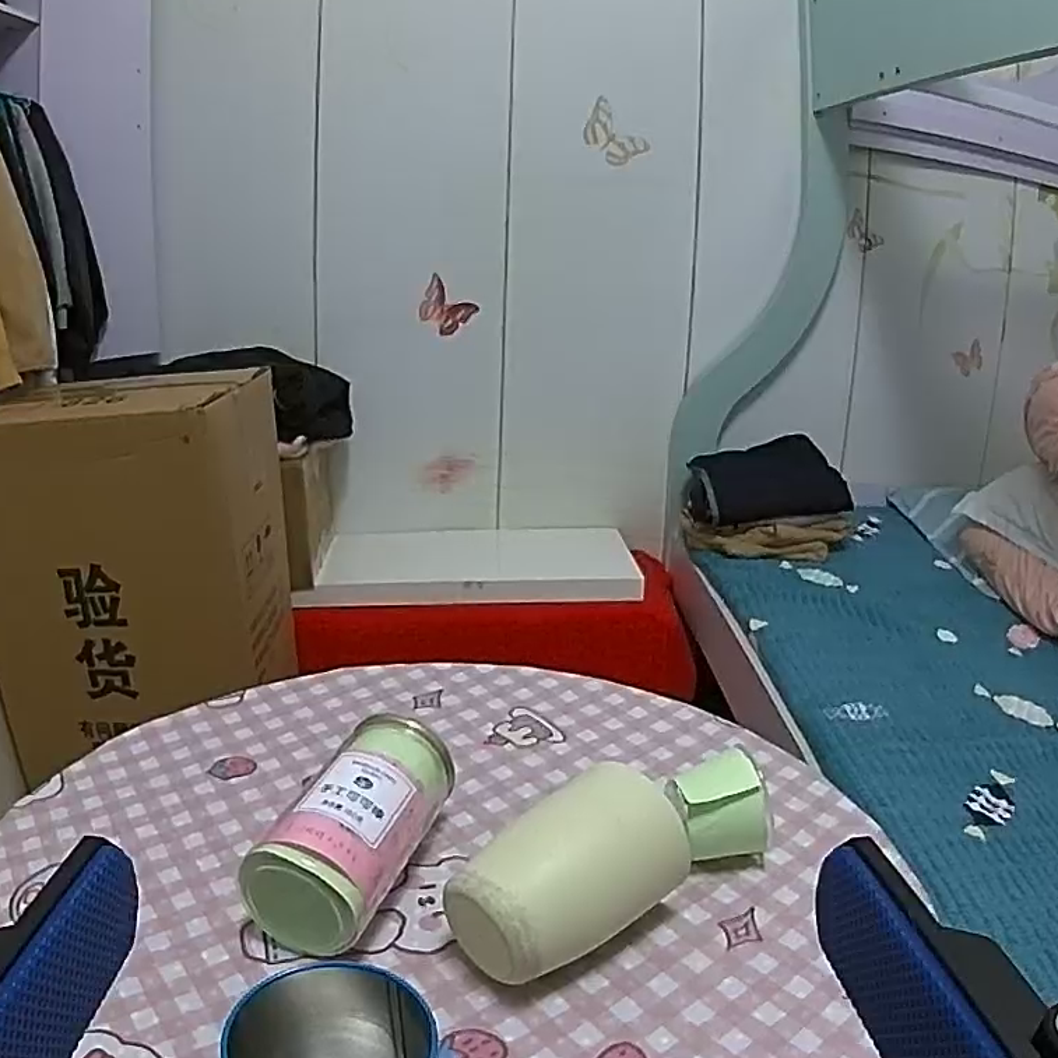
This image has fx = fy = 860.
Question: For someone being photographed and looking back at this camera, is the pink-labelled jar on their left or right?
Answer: right

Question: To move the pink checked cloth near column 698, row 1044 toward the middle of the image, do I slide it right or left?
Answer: left

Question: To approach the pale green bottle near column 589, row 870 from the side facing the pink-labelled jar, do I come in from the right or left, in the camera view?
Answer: left

